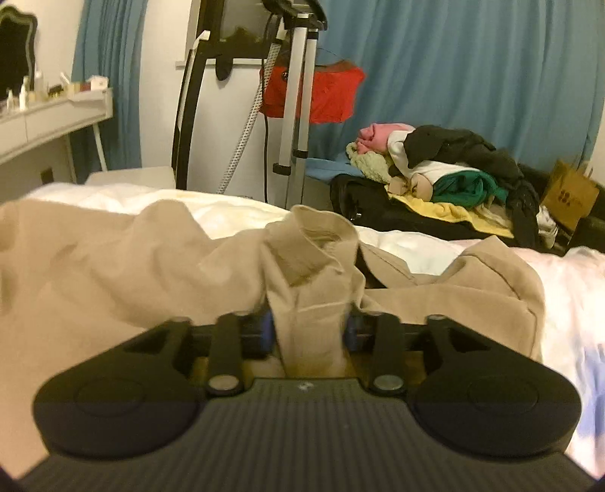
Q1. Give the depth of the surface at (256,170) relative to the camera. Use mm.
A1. Estimated at 1320 millimeters.

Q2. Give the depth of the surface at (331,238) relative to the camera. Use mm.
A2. Estimated at 146 millimeters.

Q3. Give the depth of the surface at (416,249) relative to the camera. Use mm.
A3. Estimated at 291 millimeters.

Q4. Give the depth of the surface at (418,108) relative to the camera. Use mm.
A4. Estimated at 1097 millimeters.

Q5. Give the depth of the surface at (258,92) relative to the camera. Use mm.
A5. Estimated at 719 millimeters.

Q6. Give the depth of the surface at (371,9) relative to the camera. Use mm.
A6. Estimated at 871 millimeters.

